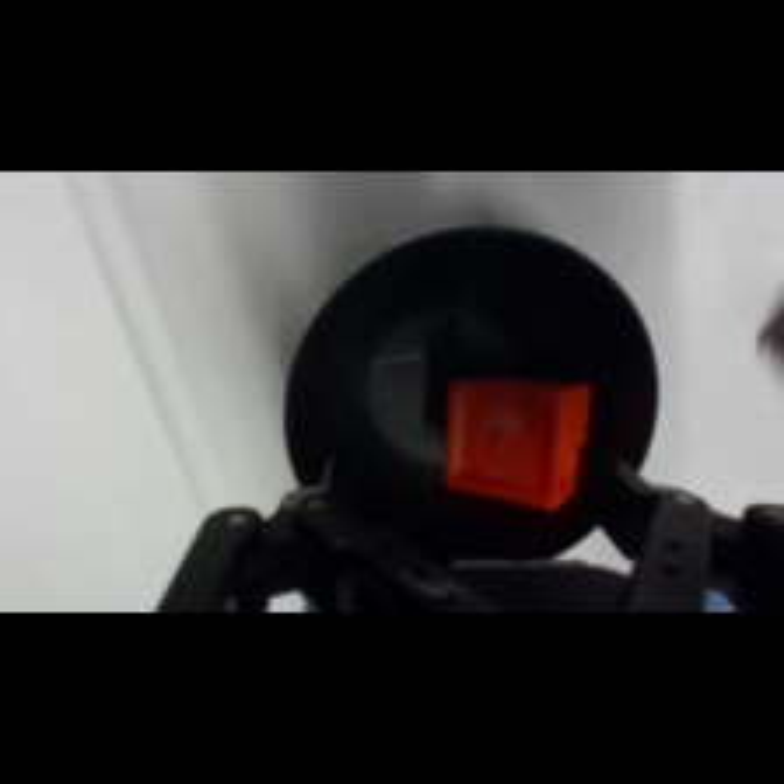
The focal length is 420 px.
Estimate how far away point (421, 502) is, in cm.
25.0
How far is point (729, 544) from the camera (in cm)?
10.5
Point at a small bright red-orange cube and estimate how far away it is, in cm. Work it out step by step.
Position in the image: (519, 442)
Edges: (451, 442), (580, 448)
Size in pixels = sqrt((580 - 451)**2 + (448 - 442)**2) = 129 px
True size ~ 6.0 cm
Distance from the camera = focal length * true size / size in pixels = 420 * 6.0 / 129 = 19.5 cm
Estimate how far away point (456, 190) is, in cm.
22.4
